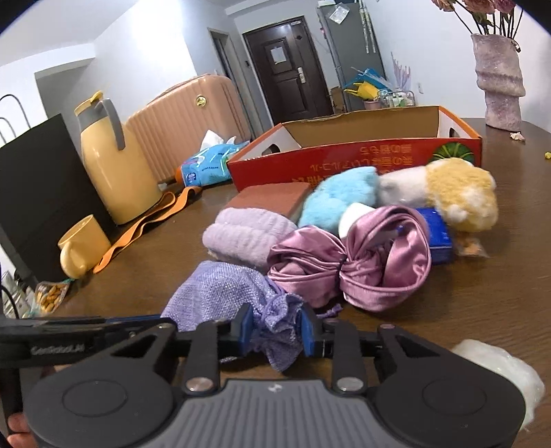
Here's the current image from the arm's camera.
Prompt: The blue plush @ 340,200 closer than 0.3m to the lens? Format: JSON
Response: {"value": true}

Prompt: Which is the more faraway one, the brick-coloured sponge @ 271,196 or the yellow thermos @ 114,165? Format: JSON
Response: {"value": "yellow thermos"}

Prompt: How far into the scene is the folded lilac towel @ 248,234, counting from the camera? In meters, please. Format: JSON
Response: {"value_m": 0.217}

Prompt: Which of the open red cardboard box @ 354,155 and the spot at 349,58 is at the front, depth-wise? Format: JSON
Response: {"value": "open red cardboard box @ 354,155"}

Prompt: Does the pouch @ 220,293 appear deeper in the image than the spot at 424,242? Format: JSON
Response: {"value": true}

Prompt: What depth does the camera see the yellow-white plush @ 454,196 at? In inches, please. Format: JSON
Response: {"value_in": 6.2}

